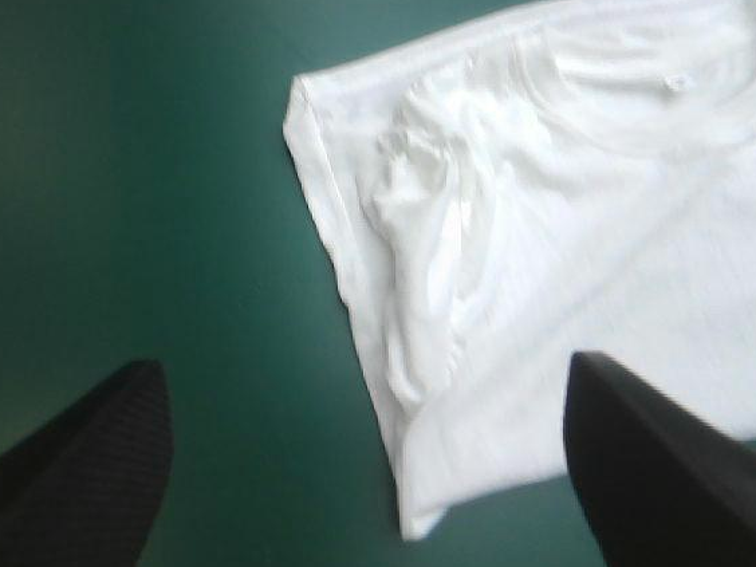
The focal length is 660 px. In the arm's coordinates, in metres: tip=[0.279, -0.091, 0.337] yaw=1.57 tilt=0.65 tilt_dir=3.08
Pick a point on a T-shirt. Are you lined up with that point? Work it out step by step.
T-shirt: pixel (569, 208)
Where the gripper would land if lowered straight down: (347, 418)
Offset right in the picture ≈ 0.137 m
Offset up in the picture ≈ 0.118 m
Picture right, in the arm's axes = (cos(yaw), sin(yaw)) = (cos(1.57), sin(1.57)) = (0.001, 1.000)
Picture up, in the arm's axes = (-sin(yaw), cos(yaw)) = (-1.000, 0.001)
Move = offset right * picture right + offset up * picture up = 0.137 * (0.001, 1.000) + 0.118 * (-1.000, 0.001) = (-0.118, 0.137) m
Goal = tip + move = (0.279, -0.091) + (-0.118, 0.137) = (0.161, 0.046) m
Distance to move = sqrt((-0.118)^2 + 0.137^2) = 0.181 m
Lined up (within 0.02 m)? 0.181 >= 0.02, so no
